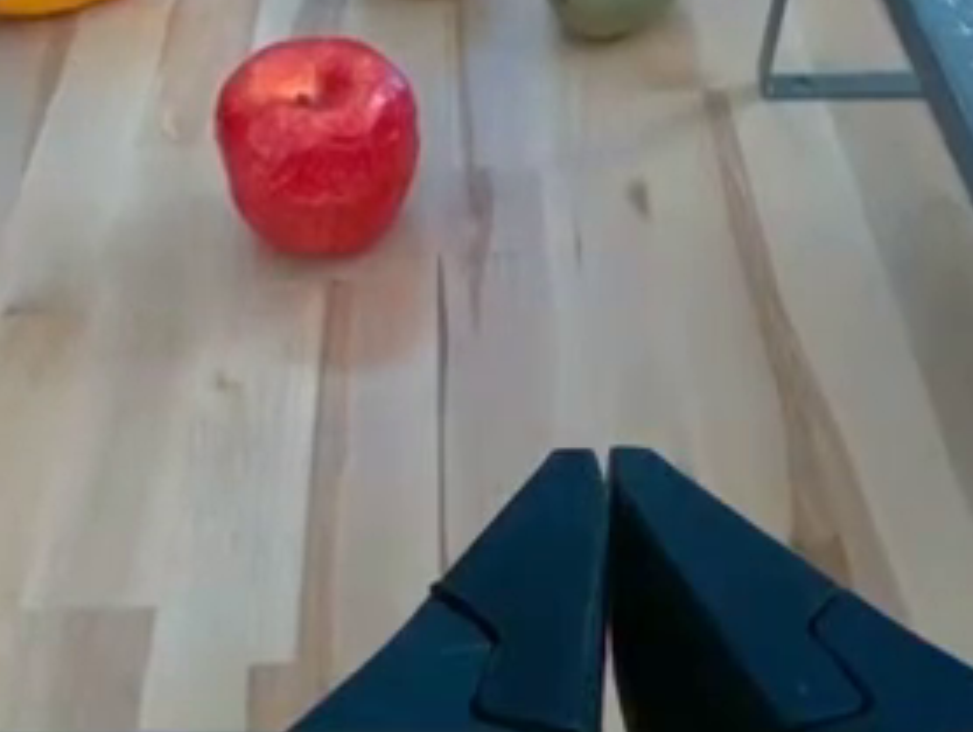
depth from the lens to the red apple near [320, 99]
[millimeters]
Roughly 407 mm from the viewpoint.
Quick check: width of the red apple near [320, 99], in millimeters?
About 70 mm across.
